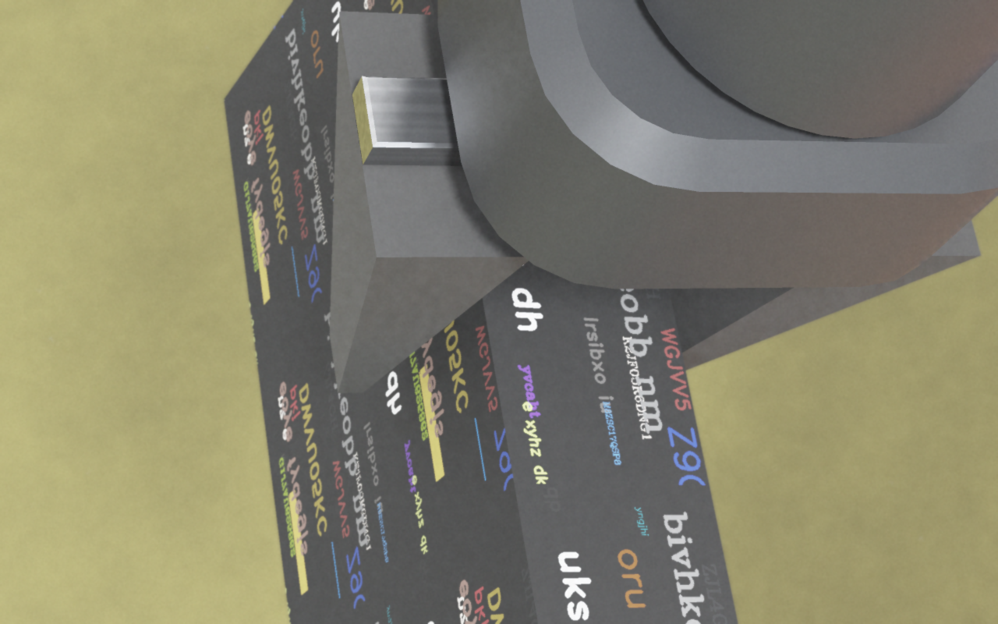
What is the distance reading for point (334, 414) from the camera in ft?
1.33

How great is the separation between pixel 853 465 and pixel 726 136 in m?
1.44

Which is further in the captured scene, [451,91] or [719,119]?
[451,91]

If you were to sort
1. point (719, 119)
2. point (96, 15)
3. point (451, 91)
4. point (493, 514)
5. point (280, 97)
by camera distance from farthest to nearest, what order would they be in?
point (96, 15) > point (280, 97) > point (493, 514) > point (451, 91) > point (719, 119)

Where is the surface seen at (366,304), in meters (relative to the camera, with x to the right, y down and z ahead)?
(-0.019, -0.001, 0.317)

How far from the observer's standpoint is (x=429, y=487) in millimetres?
370

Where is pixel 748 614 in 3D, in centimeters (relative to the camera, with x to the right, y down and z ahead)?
(18.0, 21.8, 159.0)

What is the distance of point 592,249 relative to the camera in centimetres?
28.1

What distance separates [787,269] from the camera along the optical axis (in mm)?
294

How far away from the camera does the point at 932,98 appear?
10.38 inches

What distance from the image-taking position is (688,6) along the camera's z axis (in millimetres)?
260

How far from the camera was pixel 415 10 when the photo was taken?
1.258 ft

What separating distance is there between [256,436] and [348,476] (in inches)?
51.38

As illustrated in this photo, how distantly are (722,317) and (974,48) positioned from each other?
0.359 feet

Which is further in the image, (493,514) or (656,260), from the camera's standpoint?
(493,514)

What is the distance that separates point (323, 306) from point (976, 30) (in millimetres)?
189

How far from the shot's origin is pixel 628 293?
1.216 ft

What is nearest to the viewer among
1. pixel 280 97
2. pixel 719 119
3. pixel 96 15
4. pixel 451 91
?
pixel 719 119

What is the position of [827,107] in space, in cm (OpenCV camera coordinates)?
(3.9, -2.4, 26.1)

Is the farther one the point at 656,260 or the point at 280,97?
the point at 280,97

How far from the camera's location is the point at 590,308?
14.40 inches

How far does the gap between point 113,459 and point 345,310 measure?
136.6 centimetres

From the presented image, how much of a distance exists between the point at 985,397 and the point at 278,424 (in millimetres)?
1352
